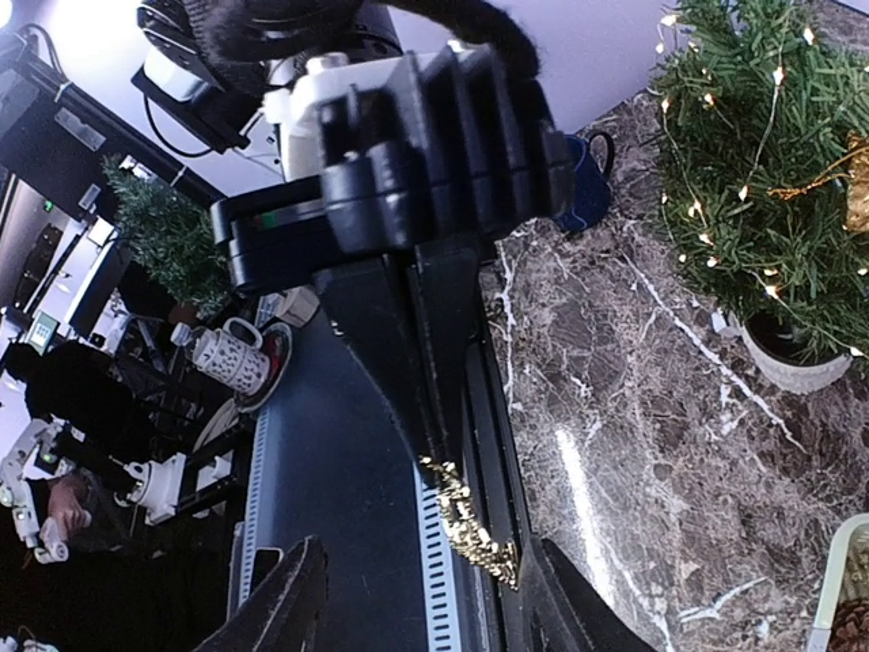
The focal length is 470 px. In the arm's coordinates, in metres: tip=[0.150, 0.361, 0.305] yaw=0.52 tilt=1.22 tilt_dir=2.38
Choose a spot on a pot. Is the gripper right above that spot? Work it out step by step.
Pot: at (792, 376)
Where the gripper would land: (671, 592)
Offset right in the picture ≈ 0.131 m
Offset up in the picture ≈ 0.114 m
Picture right, in the arm's axes = (cos(yaw), sin(yaw)) = (cos(0.52), sin(0.52)) = (0.868, 0.497)
Picture up, in the arm's axes = (-sin(yaw), cos(yaw)) = (-0.497, 0.868)
Move = offset right × picture right + offset up × picture up = 0.131 × (0.868, 0.497) + 0.114 × (-0.497, 0.868) = (0.057, 0.164) m
Goal = tip + move = (0.150, 0.361) + (0.057, 0.164) = (0.207, 0.525) m
Distance to move = √(0.057² + 0.164²) = 0.174 m
Lined up (within 0.02 m)? 0.174 ≥ 0.02, so no
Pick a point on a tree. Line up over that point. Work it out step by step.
Tree: at (765, 102)
Where the gripper would land: (671, 592)
Offset right in the picture ≈ 0.143 m
Offset up in the picture ≈ 0.141 m
Picture right, in the arm's axes = (cos(yaw), sin(yaw)) = (cos(0.52), sin(0.52)) = (0.868, 0.497)
Picture up, in the arm's axes = (-sin(yaw), cos(yaw)) = (-0.497, 0.868)
Move = offset right × picture right + offset up × picture up = 0.143 × (0.868, 0.497) + 0.141 × (-0.497, 0.868) = (0.054, 0.193) m
Goal = tip + move = (0.150, 0.361) + (0.054, 0.193) = (0.204, 0.554) m
Distance to move = √(0.054² + 0.193²) = 0.200 m
Already lined up (within 0.02 m)? 0.200 ≥ 0.02, so no
